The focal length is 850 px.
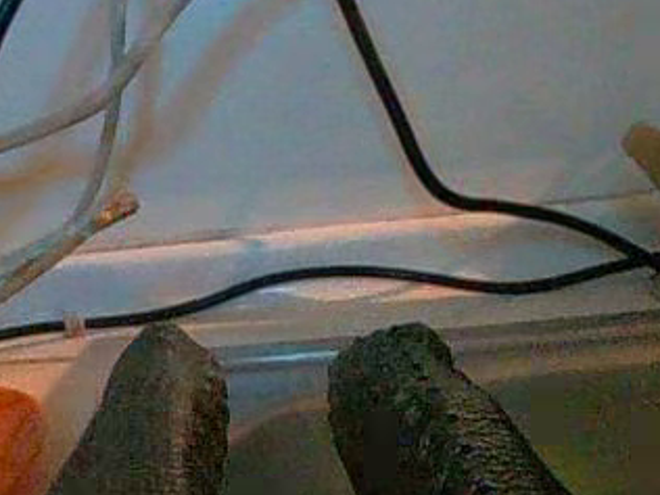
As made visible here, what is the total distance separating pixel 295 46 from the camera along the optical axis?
39.2cm

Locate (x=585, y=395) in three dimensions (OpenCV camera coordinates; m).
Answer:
(0.101, 0.059, 0.344)

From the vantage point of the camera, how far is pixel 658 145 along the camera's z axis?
337 millimetres

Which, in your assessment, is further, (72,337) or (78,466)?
(72,337)

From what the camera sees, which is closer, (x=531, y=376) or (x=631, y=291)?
(x=531, y=376)

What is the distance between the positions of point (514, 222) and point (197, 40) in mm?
171

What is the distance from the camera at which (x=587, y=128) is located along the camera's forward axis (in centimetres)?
40.4

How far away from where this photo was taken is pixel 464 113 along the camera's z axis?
40.3 cm

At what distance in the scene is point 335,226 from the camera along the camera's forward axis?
0.424 metres

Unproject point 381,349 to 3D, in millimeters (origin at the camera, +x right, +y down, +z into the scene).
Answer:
(6, 12, 97)

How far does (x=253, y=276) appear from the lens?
16.61 inches

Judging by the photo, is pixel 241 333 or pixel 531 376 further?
pixel 241 333

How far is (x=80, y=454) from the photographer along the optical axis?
77 millimetres

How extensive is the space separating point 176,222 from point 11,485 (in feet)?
0.651

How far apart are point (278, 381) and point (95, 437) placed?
263 millimetres

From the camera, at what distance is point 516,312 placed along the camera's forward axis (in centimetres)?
39.2

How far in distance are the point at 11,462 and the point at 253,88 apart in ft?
0.698

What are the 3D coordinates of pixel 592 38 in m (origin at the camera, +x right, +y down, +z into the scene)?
(0.114, -0.092, 0.393)

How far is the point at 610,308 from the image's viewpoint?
1.274 feet

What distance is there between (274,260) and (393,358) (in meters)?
0.329

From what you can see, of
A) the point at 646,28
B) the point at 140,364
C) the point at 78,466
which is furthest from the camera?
the point at 646,28

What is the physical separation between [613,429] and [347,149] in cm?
17.1

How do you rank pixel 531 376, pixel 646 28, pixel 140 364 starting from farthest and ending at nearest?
pixel 646 28
pixel 531 376
pixel 140 364
